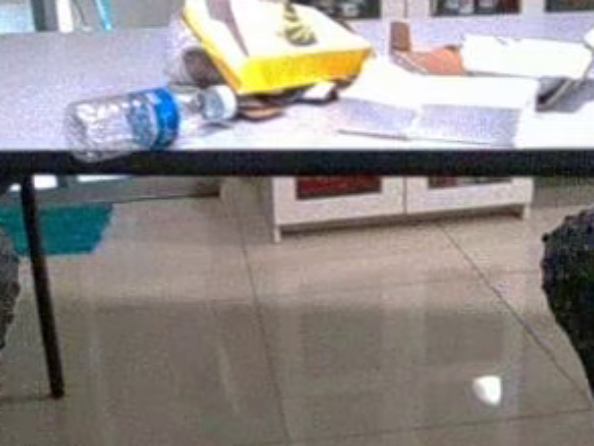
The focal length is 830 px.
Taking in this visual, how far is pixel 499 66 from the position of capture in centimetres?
70.7

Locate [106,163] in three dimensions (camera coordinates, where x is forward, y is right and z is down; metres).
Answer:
(0.659, -0.157, -0.049)

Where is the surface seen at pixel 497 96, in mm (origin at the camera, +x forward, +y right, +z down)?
(631, 151, -97)

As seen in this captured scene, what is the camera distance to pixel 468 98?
0.63 m

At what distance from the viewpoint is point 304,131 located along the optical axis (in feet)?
2.19

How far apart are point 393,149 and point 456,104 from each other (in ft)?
0.19

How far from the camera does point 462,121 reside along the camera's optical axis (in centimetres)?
61.7

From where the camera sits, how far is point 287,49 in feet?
2.40

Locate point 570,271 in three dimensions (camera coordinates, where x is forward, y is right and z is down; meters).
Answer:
(0.096, 0.031, 0.005)

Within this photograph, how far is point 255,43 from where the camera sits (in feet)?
2.35

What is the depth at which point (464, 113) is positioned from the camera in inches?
24.18

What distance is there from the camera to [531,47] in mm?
723

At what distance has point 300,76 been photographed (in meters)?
0.74
